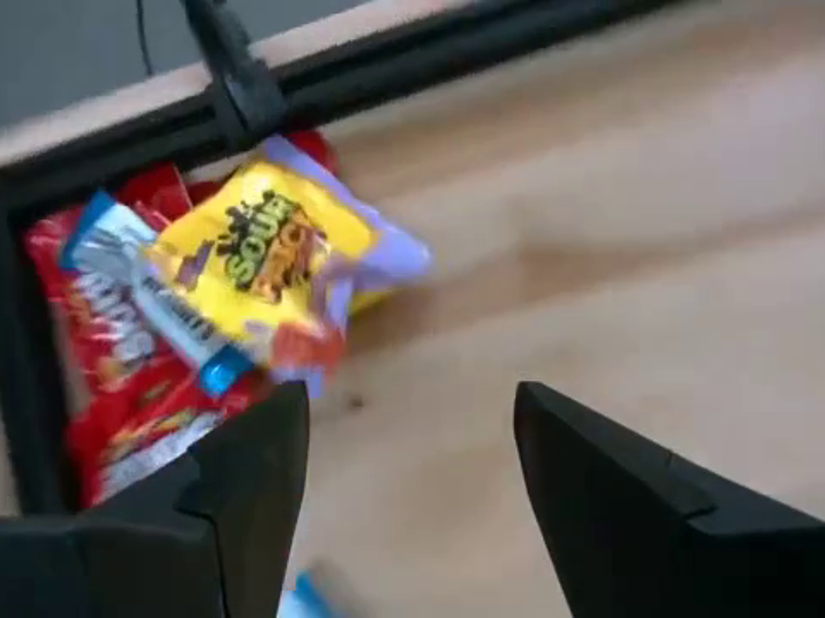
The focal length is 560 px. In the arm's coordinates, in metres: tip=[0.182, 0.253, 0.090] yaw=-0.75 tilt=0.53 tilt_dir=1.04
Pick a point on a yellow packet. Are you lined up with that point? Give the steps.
Yellow packet: pixel (270, 241)
Where the gripper would land: (430, 408)
Offset right in the picture ≈ -0.055 m
Offset up in the picture ≈ 0.059 m
Picture right, in the arm's axes = (cos(yaw), sin(yaw)) = (cos(-0.75), sin(-0.75)) = (0.732, -0.682)
Picture up, in the arm's axes = (-sin(yaw), cos(yaw)) = (0.682, 0.732)
Move = offset right × picture right + offset up × picture up = -0.055 × (0.732, -0.682) + 0.059 × (0.682, 0.732) = (0.000, 0.081) m
Goal = tip + move = (0.182, 0.253) + (0.000, 0.081) = (0.182, 0.334) m
Distance to move = √(0.000² + 0.081²) = 0.081 m
Lined up (within 0.02 m)? 0.081 ≥ 0.02, so no
